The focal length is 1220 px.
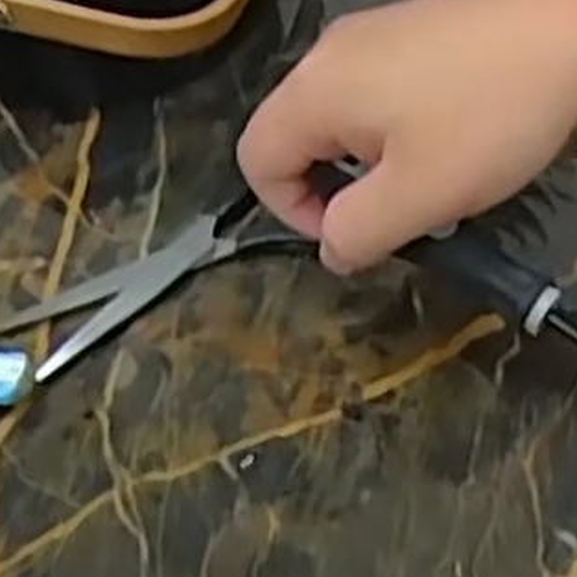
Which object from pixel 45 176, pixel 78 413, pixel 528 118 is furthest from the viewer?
pixel 45 176

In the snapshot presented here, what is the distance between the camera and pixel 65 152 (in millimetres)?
528

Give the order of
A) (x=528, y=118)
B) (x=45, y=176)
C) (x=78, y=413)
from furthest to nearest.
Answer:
(x=45, y=176)
(x=78, y=413)
(x=528, y=118)

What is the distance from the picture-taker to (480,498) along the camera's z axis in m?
0.386

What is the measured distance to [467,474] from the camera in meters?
0.393

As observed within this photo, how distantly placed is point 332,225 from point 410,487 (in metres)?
0.090

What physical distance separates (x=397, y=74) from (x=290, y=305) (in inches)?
4.88

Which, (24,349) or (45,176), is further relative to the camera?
(45,176)

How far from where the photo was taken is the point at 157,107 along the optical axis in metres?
0.542

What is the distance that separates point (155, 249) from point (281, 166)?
0.098m

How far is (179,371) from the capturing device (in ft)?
1.455

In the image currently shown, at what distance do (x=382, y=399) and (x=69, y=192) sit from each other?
172mm

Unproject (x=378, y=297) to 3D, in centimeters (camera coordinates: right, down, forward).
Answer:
(3.3, 0.3, 44.7)

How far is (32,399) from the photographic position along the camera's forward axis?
44.5 centimetres

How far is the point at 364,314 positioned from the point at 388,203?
0.281 feet

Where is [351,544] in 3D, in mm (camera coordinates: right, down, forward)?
(20, 80, 385)

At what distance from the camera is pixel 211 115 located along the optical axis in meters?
0.536

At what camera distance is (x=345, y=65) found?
360 millimetres

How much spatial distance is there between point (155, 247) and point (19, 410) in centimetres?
8.1

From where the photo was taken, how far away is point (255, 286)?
458mm

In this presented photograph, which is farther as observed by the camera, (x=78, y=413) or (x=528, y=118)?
(x=78, y=413)

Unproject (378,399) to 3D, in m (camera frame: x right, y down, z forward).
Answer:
(0.031, 0.038, 0.418)
